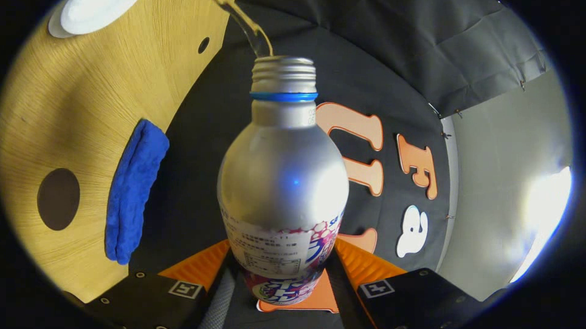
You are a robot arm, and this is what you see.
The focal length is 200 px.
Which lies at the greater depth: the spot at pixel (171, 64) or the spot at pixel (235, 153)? spot at pixel (171, 64)
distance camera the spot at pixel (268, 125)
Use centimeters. 7.9
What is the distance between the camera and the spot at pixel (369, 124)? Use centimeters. 60.1
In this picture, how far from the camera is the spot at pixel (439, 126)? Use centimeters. 98.8
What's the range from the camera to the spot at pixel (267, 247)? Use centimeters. 8.4
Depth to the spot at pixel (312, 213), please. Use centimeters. 7.7
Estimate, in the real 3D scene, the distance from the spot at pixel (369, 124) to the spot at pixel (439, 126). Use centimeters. 81.0
